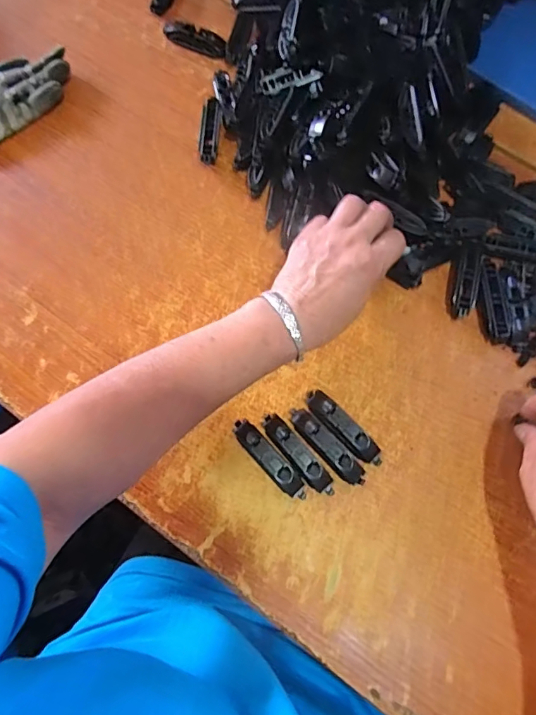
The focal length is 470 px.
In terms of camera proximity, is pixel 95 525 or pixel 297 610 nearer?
pixel 297 610

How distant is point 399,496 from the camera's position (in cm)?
39.2

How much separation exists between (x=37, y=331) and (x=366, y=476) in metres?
0.32

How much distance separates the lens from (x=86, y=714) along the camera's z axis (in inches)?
9.07

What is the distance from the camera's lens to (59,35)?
0.55 m

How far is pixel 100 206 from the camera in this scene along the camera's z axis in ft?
1.56

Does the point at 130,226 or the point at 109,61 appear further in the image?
the point at 109,61

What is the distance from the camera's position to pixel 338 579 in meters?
0.37

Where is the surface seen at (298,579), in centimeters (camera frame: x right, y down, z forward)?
(2.4, 17.6, 37.4)

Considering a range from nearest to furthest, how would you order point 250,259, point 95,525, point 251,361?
point 251,361, point 250,259, point 95,525

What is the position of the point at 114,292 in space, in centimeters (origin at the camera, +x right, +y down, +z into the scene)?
(-14.6, -6.2, 45.2)

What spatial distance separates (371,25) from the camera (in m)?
0.49

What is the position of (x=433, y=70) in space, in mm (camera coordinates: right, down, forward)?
(169, -293, 479)

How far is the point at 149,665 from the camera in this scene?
293mm

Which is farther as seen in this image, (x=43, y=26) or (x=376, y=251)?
(x=43, y=26)

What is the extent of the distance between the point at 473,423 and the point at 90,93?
52.4cm

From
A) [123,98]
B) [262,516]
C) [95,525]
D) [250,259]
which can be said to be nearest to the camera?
[262,516]

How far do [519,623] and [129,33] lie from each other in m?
0.71

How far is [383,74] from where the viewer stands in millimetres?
469

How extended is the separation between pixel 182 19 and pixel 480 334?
49.0cm

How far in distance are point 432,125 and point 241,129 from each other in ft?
0.62

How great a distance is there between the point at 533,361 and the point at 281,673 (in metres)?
0.35

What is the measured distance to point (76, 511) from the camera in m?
0.30
